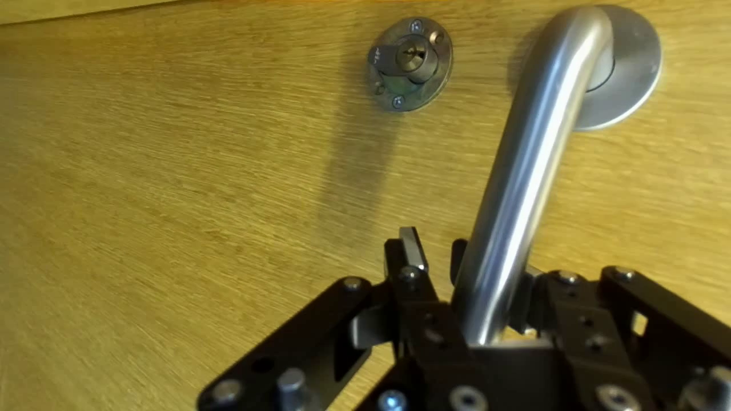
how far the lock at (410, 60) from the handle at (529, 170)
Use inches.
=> ~3.6 inches
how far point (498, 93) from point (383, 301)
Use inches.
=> ~4.5 inches
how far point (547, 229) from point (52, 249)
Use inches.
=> ~20.2 inches
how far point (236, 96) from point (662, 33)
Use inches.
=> ~9.6 inches
